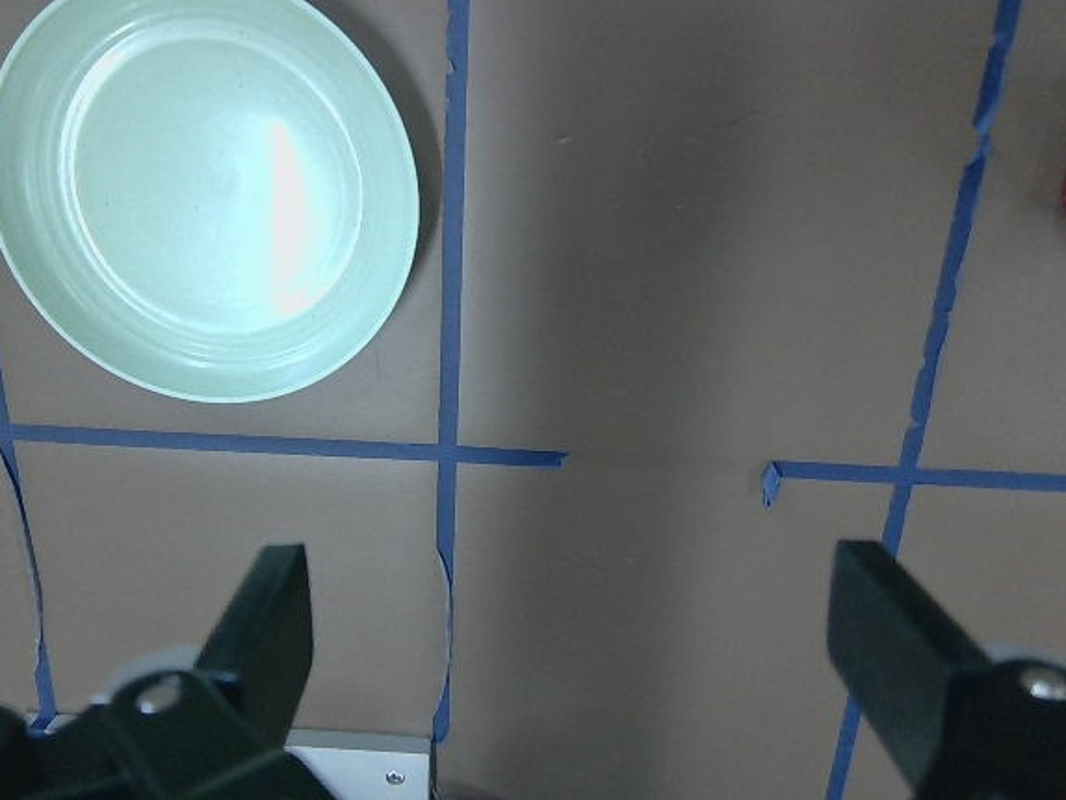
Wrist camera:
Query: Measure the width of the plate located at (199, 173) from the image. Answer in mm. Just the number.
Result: 195
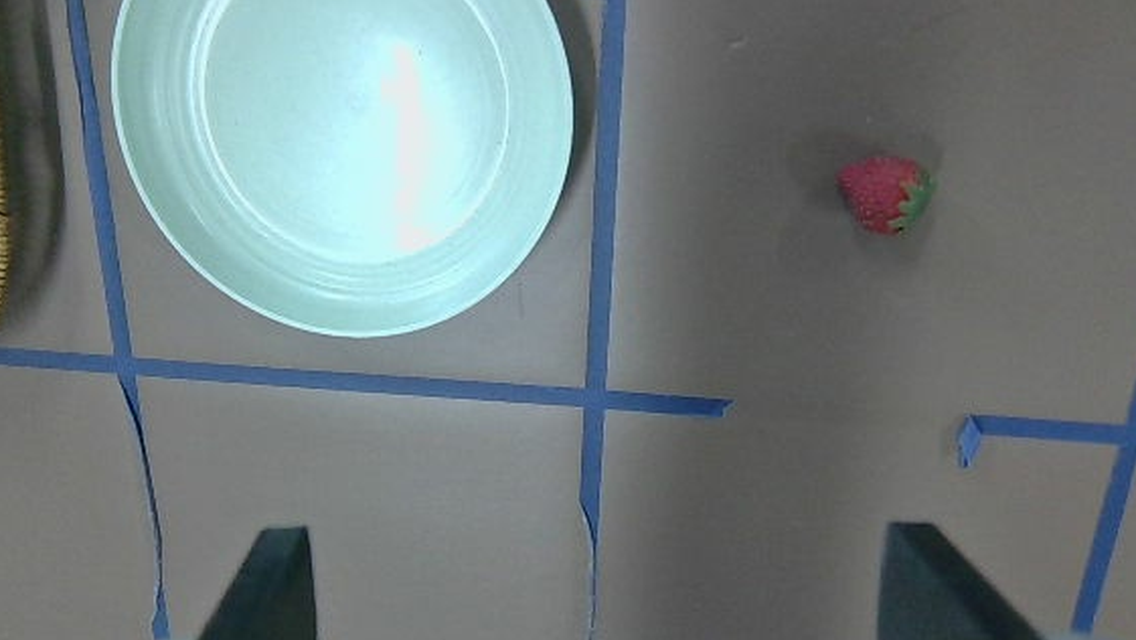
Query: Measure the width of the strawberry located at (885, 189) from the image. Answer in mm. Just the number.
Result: 33
